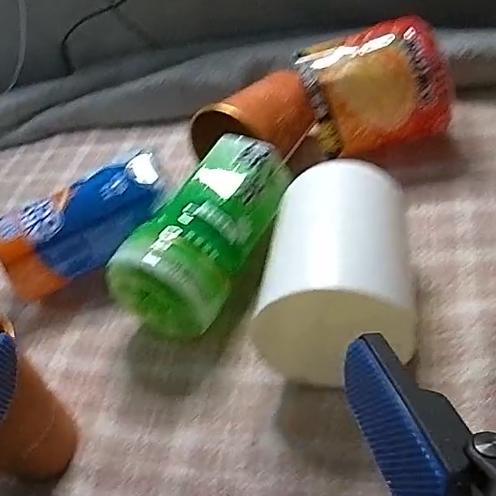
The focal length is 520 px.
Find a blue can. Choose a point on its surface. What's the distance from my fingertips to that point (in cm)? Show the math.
Where the fingertips would meet: at (181, 346), depth ≈ 12.9 cm
Blue can: at (81, 222), depth ≈ 32.7 cm
Ahead = object depth − fingertip depth = 32.7 − 12.9 = 19.8 cm
Right of the fingertips ≈ -6.2 cm
Down from the fingertips ≈ -2.4 cm
Straight-line distance = √(ahead² + right² + down²) = √(19.8² + (-6.2)² + (-2.4)²) = 20.9 cm
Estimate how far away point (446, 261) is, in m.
0.263
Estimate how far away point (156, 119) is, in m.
0.497
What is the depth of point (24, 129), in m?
0.557
